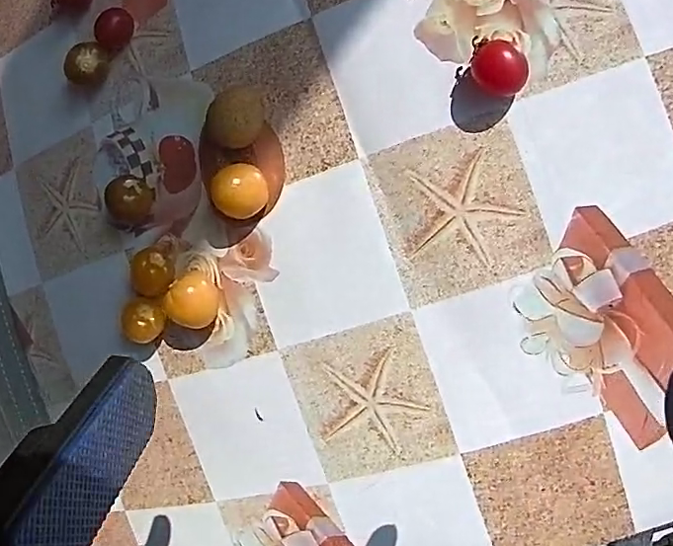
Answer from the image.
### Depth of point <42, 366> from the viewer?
Judging by eye, point <42, 366> is 31.6 centimetres from the camera.

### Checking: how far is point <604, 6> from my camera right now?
Point <604, 6> sits 20.9 centimetres from the camera.

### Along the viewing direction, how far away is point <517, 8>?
The z-distance from the camera to point <517, 8> is 22.1 centimetres.

